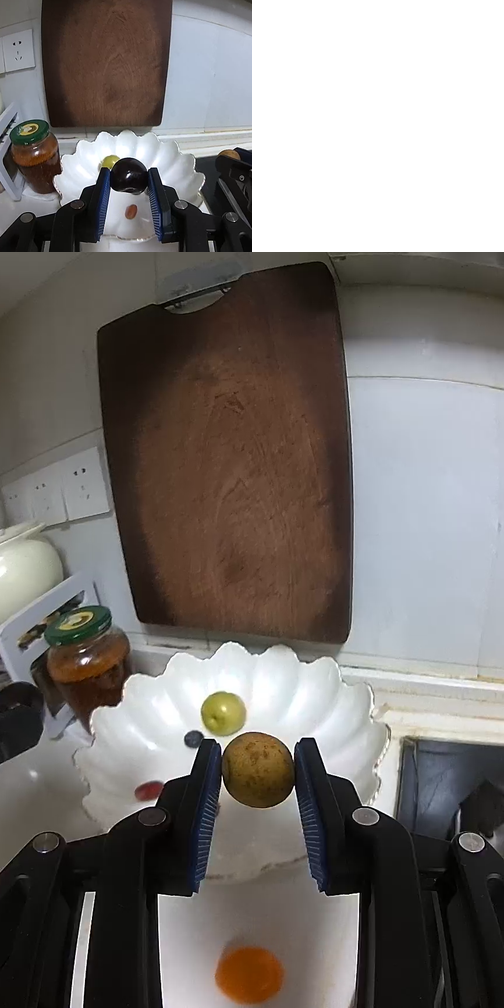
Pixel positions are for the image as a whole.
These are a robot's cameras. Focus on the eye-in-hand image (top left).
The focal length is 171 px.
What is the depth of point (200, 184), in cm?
28.5
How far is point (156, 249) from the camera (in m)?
0.236
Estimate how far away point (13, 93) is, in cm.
35.4
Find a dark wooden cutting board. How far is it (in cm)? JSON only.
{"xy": [107, 46], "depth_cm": 30.8}
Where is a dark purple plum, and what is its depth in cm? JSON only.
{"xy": [130, 175], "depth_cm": 11.6}
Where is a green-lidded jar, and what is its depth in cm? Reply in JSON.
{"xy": [35, 156], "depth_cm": 27.2}
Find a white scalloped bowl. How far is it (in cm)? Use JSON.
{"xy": [175, 160], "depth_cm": 38.0}
